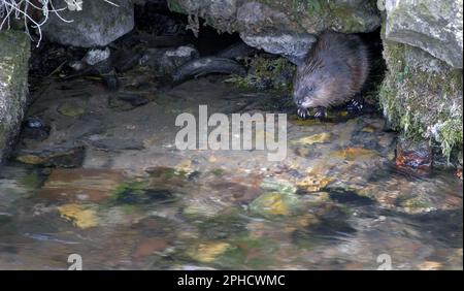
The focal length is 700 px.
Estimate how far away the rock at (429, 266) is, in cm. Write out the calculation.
Edges: (416, 265), (442, 265)
Real size ≈ 16.8 cm
Apparent size = 442 - 416 = 26 px
Distance = focal length · real size / apparent size = 700 · 16.8 / 26 = 452.3 cm
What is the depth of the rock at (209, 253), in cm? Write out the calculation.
Edges: (186, 252), (230, 247)
Real size ≈ 30.8 cm
Apparent size = √((230 - 186)² + (252 - 247)²) = 44 px
Distance = focal length · real size / apparent size = 700 · 30.8 / 44 = 490.0 cm
